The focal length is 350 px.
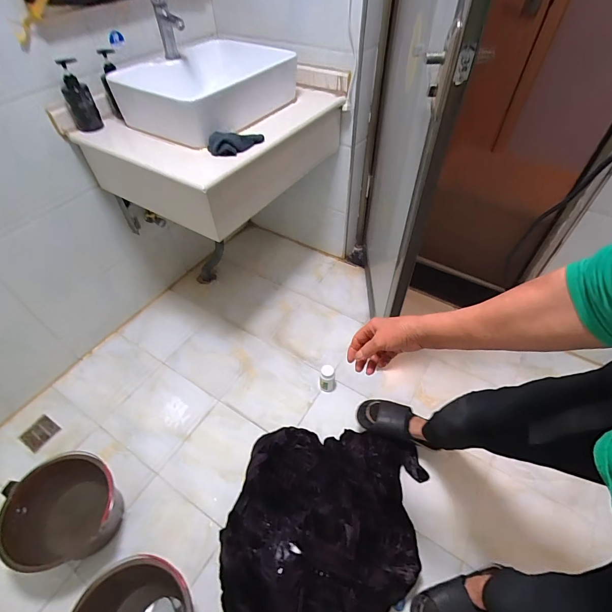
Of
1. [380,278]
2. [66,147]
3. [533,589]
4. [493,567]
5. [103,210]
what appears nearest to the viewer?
[533,589]

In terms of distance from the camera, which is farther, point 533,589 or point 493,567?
point 493,567

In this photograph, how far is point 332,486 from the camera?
39.57 inches

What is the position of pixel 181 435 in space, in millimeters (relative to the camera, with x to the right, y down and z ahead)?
(-425, 444, 1194)

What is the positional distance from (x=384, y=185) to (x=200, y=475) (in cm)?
136.9

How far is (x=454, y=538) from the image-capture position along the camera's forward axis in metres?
0.999

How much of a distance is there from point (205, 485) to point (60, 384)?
700mm

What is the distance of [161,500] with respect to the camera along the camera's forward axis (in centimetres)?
106.8

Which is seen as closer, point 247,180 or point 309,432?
point 247,180

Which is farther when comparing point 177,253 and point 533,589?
point 177,253

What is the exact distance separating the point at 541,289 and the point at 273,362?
3.542 ft

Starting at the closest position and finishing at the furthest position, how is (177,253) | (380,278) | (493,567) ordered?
1. (493,567)
2. (177,253)
3. (380,278)

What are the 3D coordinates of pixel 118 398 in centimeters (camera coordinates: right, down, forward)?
(-68.7, 33.9, 127.8)

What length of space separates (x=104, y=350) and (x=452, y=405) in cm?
129.4

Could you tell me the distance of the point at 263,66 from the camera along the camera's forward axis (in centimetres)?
117.4

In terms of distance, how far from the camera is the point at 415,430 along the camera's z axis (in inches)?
40.57

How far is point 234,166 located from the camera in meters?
0.895

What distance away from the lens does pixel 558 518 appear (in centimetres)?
101.5

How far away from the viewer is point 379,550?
35.57 inches

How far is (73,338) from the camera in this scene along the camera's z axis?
134.5cm

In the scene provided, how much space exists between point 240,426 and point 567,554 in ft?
3.310

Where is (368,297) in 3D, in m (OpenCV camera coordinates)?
(0.279, -0.038, 1.565)

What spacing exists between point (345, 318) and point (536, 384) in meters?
0.933
